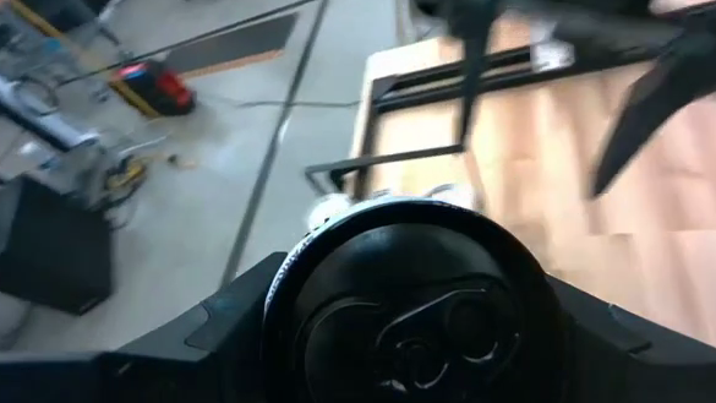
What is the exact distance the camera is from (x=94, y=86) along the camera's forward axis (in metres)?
3.693

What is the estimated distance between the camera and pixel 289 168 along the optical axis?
6.862ft

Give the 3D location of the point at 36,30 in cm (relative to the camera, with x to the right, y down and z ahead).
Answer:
(-270.0, -143.6, 328.3)

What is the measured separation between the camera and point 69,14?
3.454m

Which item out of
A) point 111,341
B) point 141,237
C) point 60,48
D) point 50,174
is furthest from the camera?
point 60,48

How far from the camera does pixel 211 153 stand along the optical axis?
245.9 centimetres

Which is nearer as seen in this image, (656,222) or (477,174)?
(656,222)

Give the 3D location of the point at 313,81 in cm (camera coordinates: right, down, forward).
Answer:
(-27.1, -73.3, 242.3)

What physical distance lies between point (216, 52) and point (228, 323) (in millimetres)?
3497

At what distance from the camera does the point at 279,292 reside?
7.6 cm

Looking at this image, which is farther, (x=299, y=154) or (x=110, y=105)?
(x=110, y=105)

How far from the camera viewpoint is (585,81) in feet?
1.988

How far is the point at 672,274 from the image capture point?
16.91 inches

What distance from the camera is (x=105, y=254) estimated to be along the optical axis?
88.66 inches

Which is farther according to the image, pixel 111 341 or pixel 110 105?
pixel 110 105

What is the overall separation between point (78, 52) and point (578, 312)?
14.875ft

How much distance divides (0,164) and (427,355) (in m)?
4.064

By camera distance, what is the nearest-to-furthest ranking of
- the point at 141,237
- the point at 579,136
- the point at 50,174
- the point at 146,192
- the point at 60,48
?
1. the point at 579,136
2. the point at 141,237
3. the point at 146,192
4. the point at 50,174
5. the point at 60,48

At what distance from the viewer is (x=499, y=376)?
0.073 metres

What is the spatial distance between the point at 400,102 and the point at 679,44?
1.859ft

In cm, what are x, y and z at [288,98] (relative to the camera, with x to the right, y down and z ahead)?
(-43.0, -63.2, 243.6)

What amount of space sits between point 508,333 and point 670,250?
1.609 ft

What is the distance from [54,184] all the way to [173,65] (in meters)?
1.307
